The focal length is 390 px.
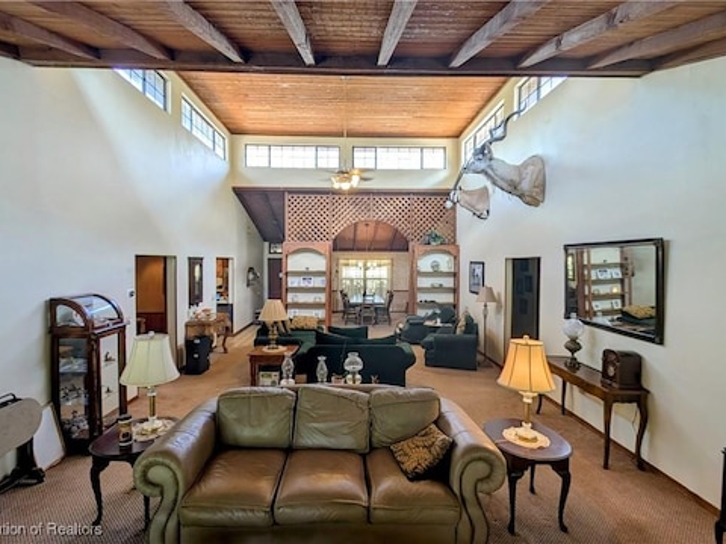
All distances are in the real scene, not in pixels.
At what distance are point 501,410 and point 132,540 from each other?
157 inches

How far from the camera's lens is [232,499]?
2.19 m

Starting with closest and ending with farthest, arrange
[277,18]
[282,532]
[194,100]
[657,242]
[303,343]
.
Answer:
1. [282,532]
2. [277,18]
3. [657,242]
4. [303,343]
5. [194,100]

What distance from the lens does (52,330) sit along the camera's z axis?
3.50m

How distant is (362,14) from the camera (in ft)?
8.57

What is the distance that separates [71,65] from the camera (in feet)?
10.4

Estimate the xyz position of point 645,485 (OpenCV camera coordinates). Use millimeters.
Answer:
(2279, 1730, 3164)

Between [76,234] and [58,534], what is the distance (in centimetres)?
258

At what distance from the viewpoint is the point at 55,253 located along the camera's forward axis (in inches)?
140

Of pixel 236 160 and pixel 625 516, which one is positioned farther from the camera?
pixel 236 160

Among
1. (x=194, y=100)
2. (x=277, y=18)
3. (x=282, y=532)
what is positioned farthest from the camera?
(x=194, y=100)

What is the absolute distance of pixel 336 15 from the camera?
2.63 m

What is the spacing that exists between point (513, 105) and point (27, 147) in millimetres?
6398

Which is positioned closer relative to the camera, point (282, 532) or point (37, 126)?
point (282, 532)

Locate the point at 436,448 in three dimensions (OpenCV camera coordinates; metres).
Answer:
(0.45, 1.10, 2.43)

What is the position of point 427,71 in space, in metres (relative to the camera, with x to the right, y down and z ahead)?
(0.55, -1.71, 3.32)

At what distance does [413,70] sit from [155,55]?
2060 mm

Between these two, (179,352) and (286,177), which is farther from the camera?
(286,177)

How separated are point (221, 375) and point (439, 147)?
279 inches

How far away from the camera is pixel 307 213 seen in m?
9.70

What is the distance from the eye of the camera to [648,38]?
2.77m

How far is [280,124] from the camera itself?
343 inches

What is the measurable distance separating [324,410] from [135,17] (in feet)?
9.73
